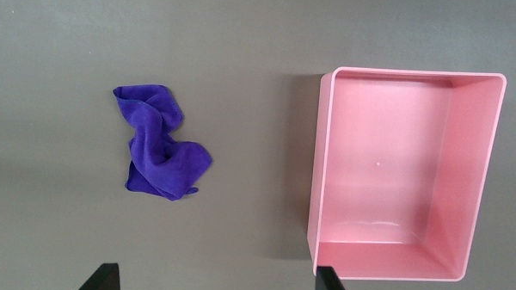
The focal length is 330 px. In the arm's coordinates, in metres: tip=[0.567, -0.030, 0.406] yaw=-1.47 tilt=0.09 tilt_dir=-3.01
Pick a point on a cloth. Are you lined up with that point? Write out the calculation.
Cloth: pixel (167, 167)
Spot straight below the gripper: (233, 137)
Gap right in the picture ≈ -0.100 m
Gap up in the picture ≈ -0.035 m
Picture right, in the arm's axes = (cos(yaw), sin(yaw)) = (cos(-1.47), sin(-1.47)) = (0.101, -0.995)
Picture up, in the arm's axes = (-sin(yaw), cos(yaw)) = (0.995, 0.101)
Move = gap right × picture right + gap up × picture up = -0.100 × (0.101, -0.995) + (-0.035) × (0.995, 0.101) = (-0.045, 0.096) m
Goal = tip + move = (0.567, -0.030) + (-0.045, 0.096) = (0.522, 0.066) m
Length of the move = √((-0.045)² + 0.096²) = 0.106 m
Lined up (within 0.02 m)? 0.106 ≥ 0.02, so no
